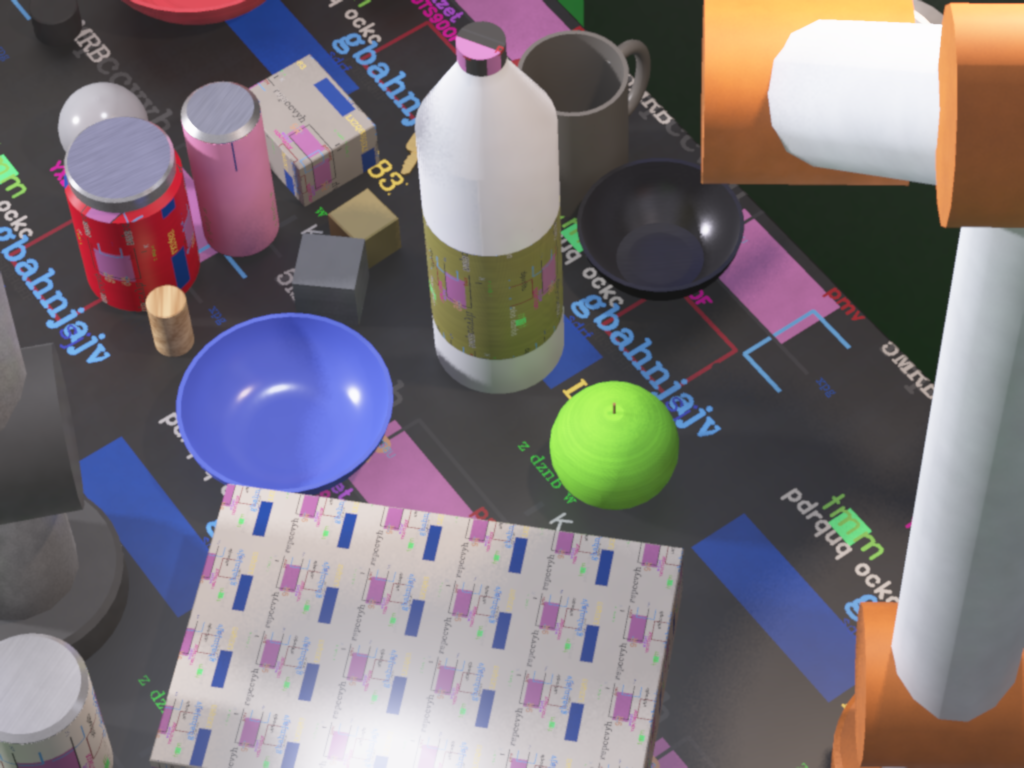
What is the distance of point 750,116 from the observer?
1481mm

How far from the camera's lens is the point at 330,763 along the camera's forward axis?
5.935 ft

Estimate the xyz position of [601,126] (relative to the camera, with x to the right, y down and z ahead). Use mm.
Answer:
(60, -174, 2031)

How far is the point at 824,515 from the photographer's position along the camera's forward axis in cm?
196.2

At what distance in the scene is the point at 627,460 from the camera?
6.273ft

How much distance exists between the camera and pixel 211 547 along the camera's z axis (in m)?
1.898

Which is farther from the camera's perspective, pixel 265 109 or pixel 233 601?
pixel 265 109

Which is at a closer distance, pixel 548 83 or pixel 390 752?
pixel 390 752

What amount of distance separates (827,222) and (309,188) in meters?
0.593

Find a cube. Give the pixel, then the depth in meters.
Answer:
[367, 225], 2.064 meters

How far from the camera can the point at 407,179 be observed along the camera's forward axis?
2130 millimetres

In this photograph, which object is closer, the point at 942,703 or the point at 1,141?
the point at 942,703

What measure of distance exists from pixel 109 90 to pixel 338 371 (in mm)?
271

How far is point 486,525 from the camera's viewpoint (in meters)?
1.900

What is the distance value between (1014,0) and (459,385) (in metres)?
0.475

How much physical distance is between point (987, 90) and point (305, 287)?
2.850ft

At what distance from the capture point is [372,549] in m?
1.893

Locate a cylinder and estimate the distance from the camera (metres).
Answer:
(170, 321), 2.016 metres

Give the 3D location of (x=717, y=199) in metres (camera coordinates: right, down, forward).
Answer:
(0.142, -0.127, 2.073)
